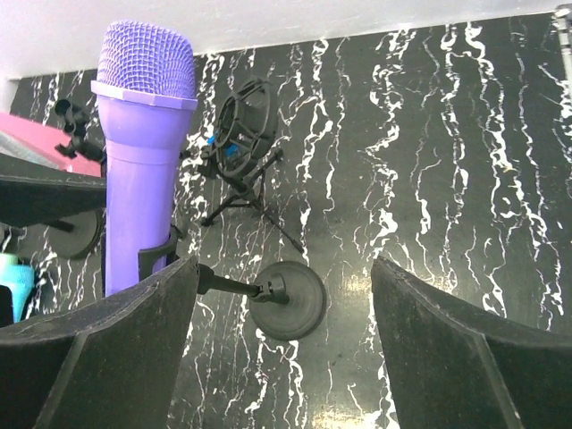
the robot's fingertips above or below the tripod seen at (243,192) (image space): below
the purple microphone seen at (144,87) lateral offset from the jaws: left: 65 millimeters
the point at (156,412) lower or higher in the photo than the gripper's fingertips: lower
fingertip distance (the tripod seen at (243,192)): 355 millimeters
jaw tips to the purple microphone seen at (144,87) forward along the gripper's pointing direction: 69 millimeters
